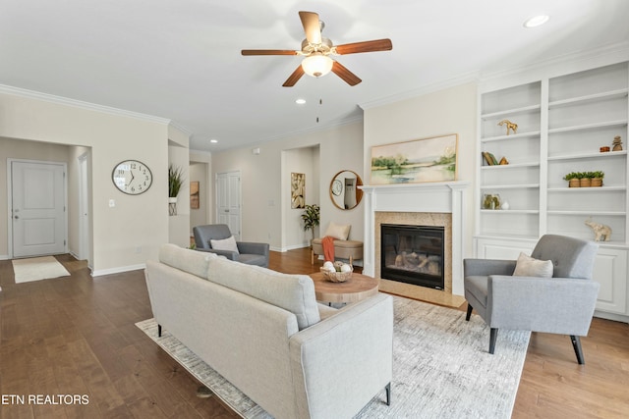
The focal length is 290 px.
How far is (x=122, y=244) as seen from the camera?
4828 millimetres

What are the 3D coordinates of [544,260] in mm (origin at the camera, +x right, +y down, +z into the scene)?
(2012, 446, 2535)

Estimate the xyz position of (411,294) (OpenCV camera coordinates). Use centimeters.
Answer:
(122, 108, 366)

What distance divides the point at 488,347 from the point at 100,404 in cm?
269

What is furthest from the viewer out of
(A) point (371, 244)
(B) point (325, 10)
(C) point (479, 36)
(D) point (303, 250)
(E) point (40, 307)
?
(D) point (303, 250)

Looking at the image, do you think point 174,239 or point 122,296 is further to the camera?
point 174,239

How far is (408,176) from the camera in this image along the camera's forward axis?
4.02 meters

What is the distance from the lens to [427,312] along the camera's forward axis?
3076 millimetres

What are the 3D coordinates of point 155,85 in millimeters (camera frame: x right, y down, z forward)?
(-2017, -1574, 3691)

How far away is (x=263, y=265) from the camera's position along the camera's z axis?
385 cm

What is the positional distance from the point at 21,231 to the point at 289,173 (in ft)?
18.6

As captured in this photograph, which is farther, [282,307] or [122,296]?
[122,296]

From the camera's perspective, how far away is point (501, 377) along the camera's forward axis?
6.34ft

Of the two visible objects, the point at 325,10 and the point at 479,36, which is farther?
the point at 479,36

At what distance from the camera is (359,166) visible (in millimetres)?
5375

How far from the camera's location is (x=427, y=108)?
3.88m

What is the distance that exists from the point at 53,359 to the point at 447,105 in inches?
183

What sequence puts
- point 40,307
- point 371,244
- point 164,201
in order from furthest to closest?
point 164,201 > point 371,244 > point 40,307

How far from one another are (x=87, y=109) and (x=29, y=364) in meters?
3.78

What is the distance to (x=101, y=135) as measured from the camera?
457 cm

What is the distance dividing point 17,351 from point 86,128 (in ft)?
11.1

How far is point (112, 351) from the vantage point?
89.4 inches

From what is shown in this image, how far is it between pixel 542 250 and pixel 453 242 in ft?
3.48
